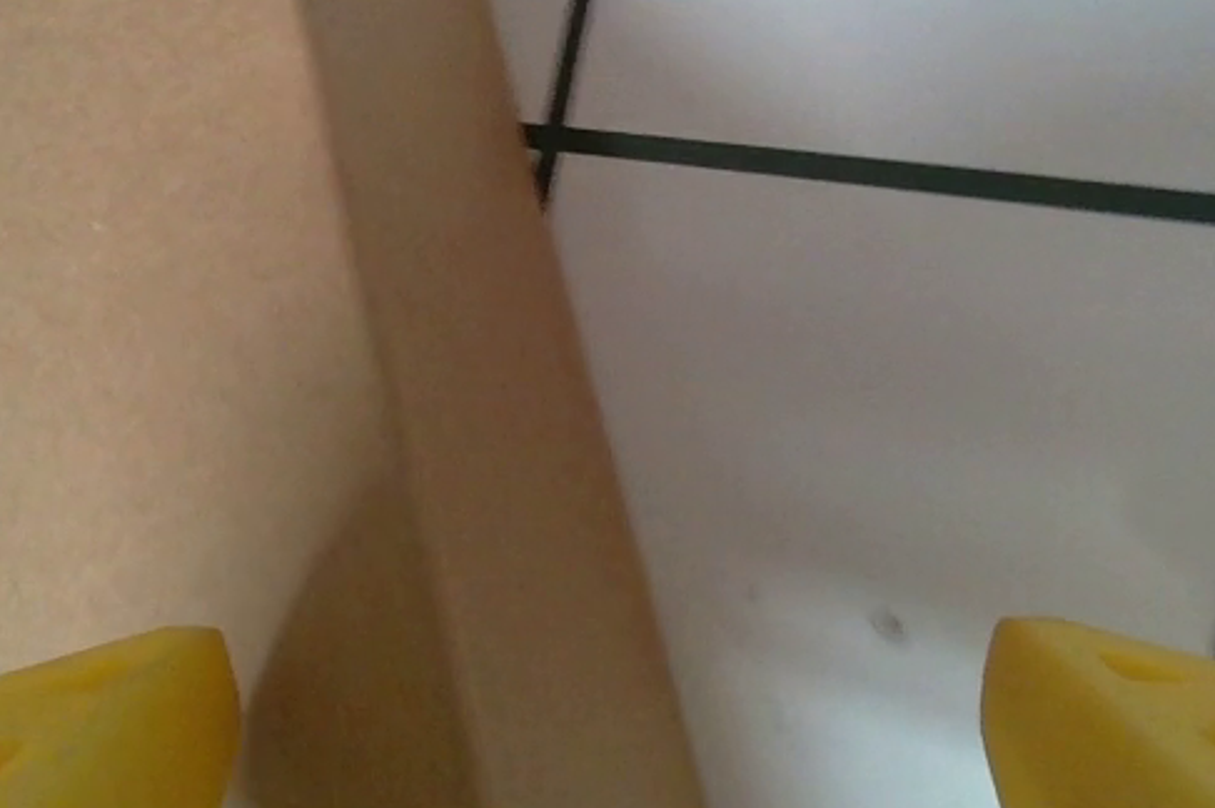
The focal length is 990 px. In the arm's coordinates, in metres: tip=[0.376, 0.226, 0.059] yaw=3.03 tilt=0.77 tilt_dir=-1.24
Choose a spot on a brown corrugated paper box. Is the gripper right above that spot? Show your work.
Brown corrugated paper box: at (178, 312)
Going straight down, the gripper lands at: (733, 628)
Offset right in the picture ~ -0.047 m
Offset up in the picture ~ 0.038 m
Picture right, in the arm's axes = (cos(yaw), sin(yaw)) = (cos(3.03), sin(3.03)) = (-0.994, 0.111)
Picture up, in the arm's axes = (-sin(yaw), cos(yaw)) = (-0.111, -0.994)
Move = offset right * picture right + offset up * picture up = -0.047 * (-0.994, 0.111) + 0.038 * (-0.111, -0.994) = (0.043, -0.043) m
Goal = tip + move = (0.376, 0.226) + (0.043, -0.043) = (0.419, 0.183) m
Distance to move = sqrt(0.043**2 + (-0.043)**2) = 0.061 m
Lined up (within 0.02 m)? 0.061 >= 0.02, so no
